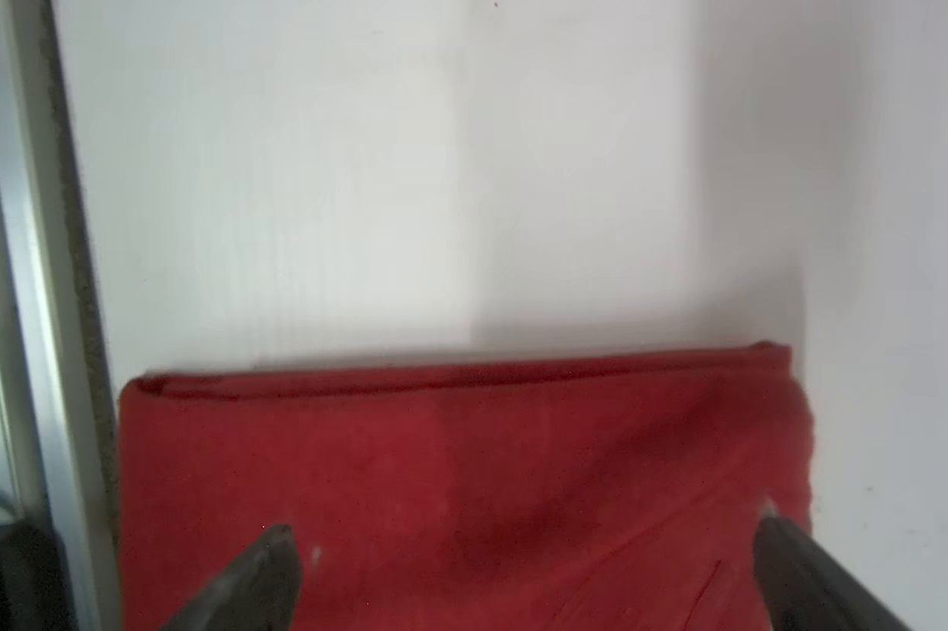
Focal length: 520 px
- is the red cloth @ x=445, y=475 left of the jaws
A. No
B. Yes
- B
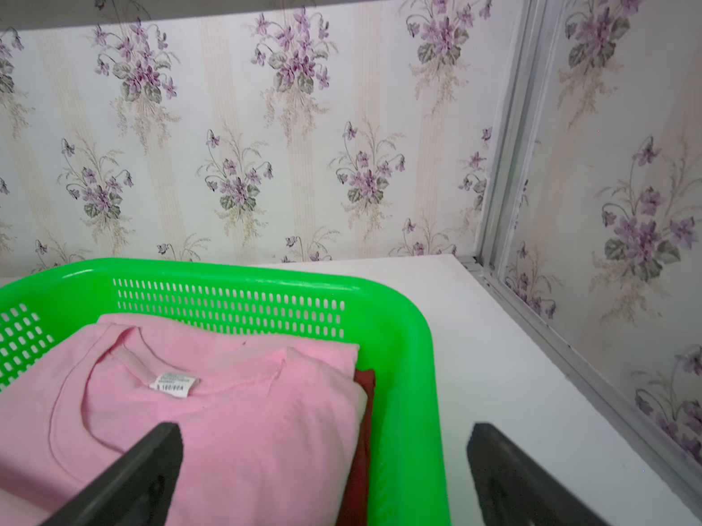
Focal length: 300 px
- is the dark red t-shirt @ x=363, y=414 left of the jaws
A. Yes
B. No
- B
